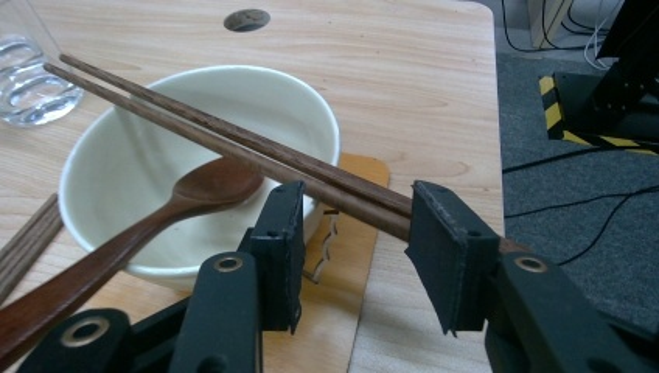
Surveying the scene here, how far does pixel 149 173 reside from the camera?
7.26 inches

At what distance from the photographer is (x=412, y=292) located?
6.89 inches

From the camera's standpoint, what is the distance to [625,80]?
1011 millimetres

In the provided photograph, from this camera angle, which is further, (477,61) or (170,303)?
(477,61)

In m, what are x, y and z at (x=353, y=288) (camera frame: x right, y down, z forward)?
(0.013, 0.053, 0.175)

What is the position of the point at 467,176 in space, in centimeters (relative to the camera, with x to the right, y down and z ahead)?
(9.1, -0.7, 22.0)

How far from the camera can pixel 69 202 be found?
0.134 metres

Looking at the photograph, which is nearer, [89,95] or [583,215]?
[89,95]

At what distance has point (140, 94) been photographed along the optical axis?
0.173 metres

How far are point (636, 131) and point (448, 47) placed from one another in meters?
1.094

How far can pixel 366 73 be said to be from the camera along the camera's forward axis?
0.292 metres

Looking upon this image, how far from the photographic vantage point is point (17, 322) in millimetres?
80

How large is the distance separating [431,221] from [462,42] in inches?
11.42

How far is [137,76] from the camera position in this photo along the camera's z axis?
30.3 centimetres

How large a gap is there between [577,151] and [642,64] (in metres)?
0.294

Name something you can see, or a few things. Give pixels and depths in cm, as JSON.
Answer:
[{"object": "white ceramic bowl", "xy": [101, 182], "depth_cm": 15.6}]

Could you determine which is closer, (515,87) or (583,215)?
(583,215)

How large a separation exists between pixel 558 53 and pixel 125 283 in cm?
162.7
